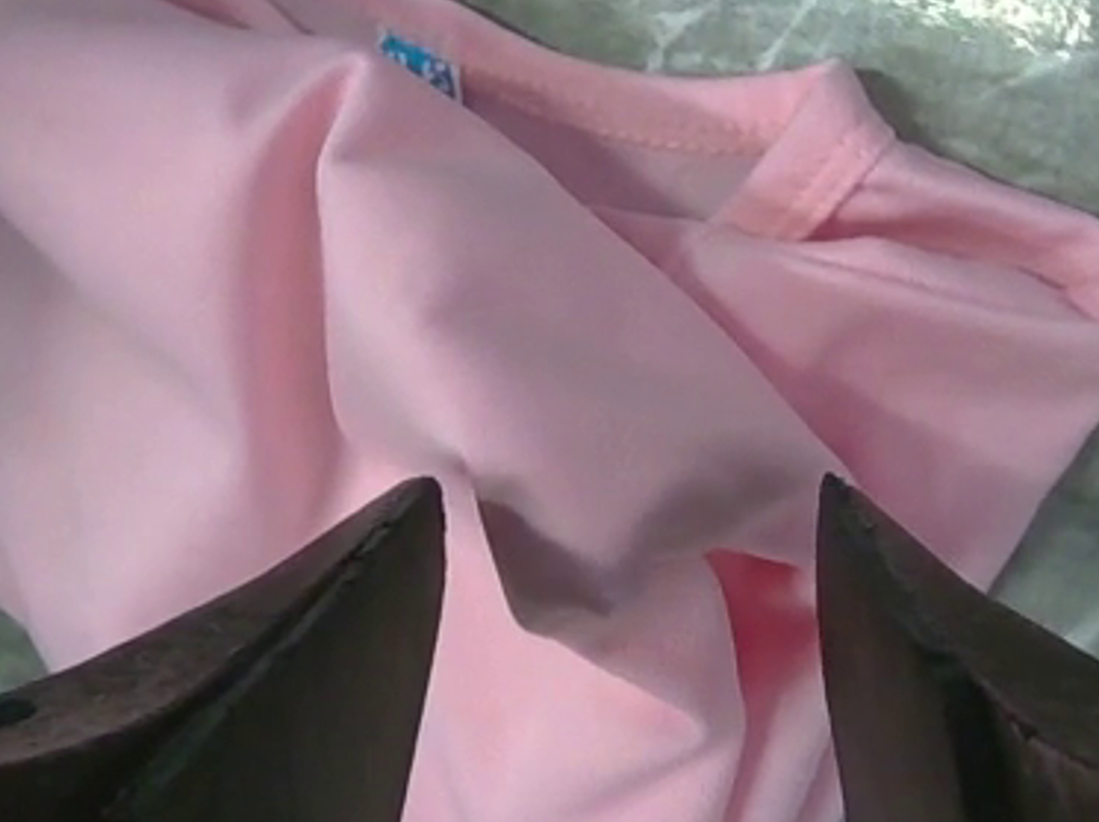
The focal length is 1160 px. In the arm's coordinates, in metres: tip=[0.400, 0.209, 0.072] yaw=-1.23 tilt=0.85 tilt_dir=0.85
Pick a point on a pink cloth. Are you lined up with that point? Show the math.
Pink cloth: pixel (246, 281)
Spot straight below the gripper: (671, 487)
Offset right in the image: about -0.077 m
Offset up in the image: about 0.026 m
Image right, in the arm's axes = (cos(yaw), sin(yaw)) = (cos(-1.23), sin(-1.23)) = (0.334, -0.942)
Image up, in the arm's axes = (-sin(yaw), cos(yaw)) = (0.942, 0.334)
Move = offset right * image right + offset up * image up = -0.077 * (0.334, -0.942) + 0.026 * (0.942, 0.334) = (-0.001, 0.081) m
New position = tip + move = (0.400, 0.209) + (-0.001, 0.081) = (0.399, 0.290) m
Distance to move = sqrt((-0.001)^2 + 0.081^2) = 0.081 m
Lined up (within 0.02 m)? 0.081 >= 0.02, so no
